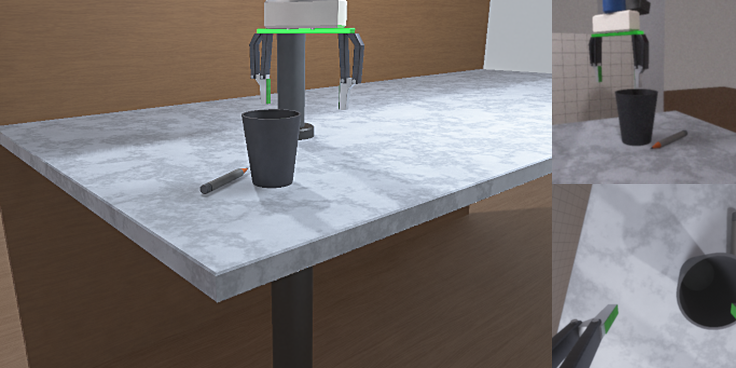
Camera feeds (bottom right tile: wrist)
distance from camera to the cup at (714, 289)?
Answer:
Close to 220 millimetres.
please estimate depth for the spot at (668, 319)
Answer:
About 264 millimetres.
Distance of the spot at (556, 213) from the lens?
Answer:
The spot at (556, 213) sits about 705 millimetres away.
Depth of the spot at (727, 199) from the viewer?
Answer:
The depth is 216 millimetres.
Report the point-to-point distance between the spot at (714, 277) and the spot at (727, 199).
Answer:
Approximately 113 millimetres.
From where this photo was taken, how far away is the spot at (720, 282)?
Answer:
Its depth is about 214 millimetres.
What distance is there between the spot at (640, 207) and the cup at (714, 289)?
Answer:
Looks like 159 millimetres.
